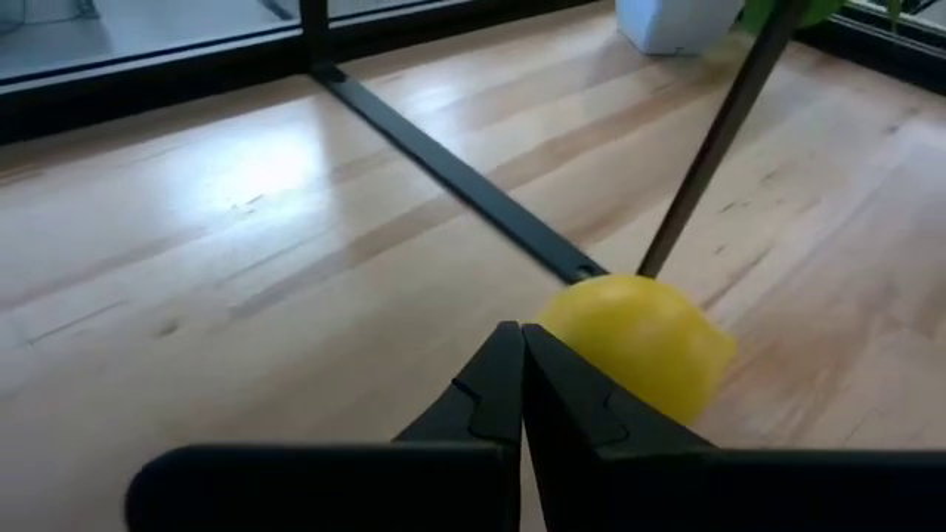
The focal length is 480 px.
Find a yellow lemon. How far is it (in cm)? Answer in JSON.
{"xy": [618, 316], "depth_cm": 11.1}
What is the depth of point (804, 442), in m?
0.139
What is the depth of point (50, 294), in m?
0.147
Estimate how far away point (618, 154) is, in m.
0.237
